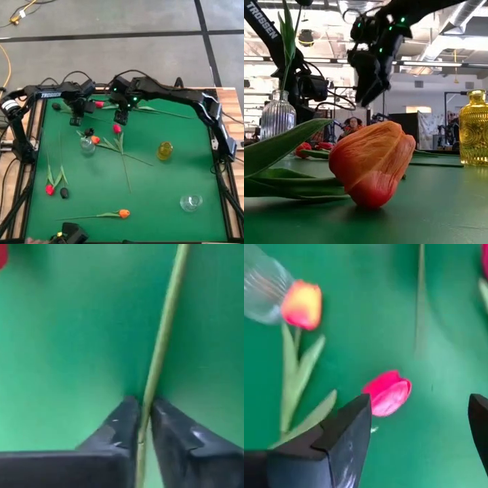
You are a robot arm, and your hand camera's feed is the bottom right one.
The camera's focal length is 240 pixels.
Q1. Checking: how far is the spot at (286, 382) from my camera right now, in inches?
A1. 10.8 in

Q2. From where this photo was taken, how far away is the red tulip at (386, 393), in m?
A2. 0.223 m

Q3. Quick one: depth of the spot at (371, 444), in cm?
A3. 25.2 cm

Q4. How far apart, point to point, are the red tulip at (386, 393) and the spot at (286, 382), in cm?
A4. 11.9 cm

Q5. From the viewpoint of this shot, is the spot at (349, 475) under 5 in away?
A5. yes

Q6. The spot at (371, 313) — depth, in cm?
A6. 26.7 cm

